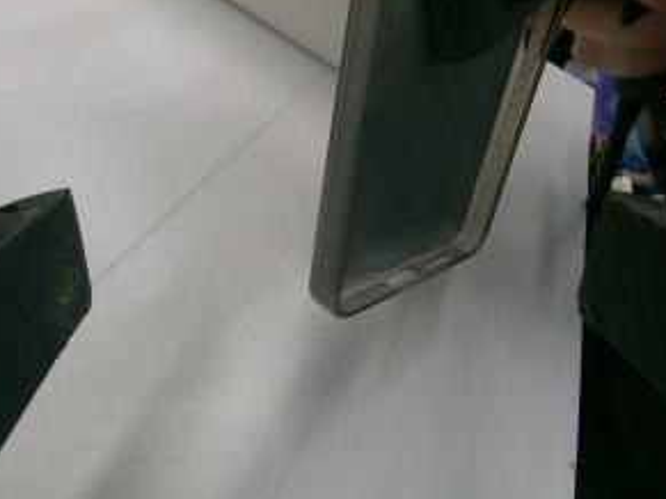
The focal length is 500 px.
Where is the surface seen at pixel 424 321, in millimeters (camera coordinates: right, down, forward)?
(41, 33, 227)

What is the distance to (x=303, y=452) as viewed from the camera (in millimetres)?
169

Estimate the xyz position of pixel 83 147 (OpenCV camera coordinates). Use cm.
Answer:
(-10.7, -4.3, 20.5)

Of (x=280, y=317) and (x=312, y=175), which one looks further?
(x=312, y=175)

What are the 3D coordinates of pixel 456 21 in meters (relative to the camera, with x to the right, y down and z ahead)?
(0.030, -0.055, 0.122)

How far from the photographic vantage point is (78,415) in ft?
0.477

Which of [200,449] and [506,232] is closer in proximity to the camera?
[200,449]

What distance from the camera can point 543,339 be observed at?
10.00 inches

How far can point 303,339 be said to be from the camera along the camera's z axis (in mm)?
194

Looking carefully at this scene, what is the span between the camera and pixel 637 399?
0.835 ft

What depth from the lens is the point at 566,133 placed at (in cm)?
41.8

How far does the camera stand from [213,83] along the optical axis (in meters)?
0.268

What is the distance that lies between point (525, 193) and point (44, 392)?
0.294 m

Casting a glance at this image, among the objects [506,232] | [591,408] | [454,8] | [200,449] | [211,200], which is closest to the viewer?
[454,8]

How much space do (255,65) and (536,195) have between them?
7.87 inches

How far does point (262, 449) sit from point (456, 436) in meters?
0.081

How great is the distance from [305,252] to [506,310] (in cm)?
10.9

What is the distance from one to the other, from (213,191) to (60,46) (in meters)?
0.111

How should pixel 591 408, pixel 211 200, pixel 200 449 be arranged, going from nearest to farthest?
pixel 200 449 → pixel 211 200 → pixel 591 408

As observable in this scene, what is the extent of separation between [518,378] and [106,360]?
17.6cm

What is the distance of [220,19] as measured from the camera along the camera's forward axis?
308 millimetres

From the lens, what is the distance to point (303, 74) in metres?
0.308
